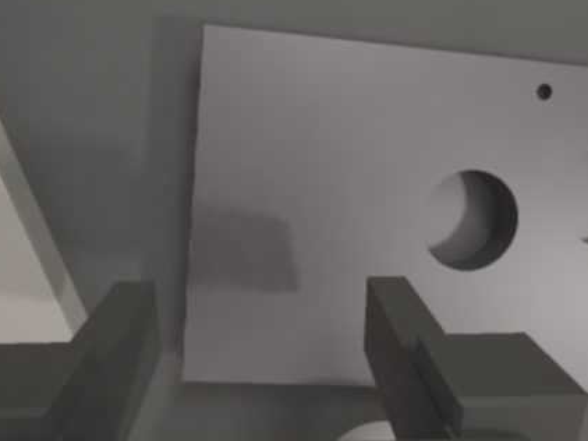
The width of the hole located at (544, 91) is 0.6 cm.
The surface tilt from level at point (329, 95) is 0 degrees.
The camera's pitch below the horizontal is 78 degrees.
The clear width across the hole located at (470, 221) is 3.7 cm.
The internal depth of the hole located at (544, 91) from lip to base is 0.4 cm.
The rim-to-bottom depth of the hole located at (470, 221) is 1.3 cm.
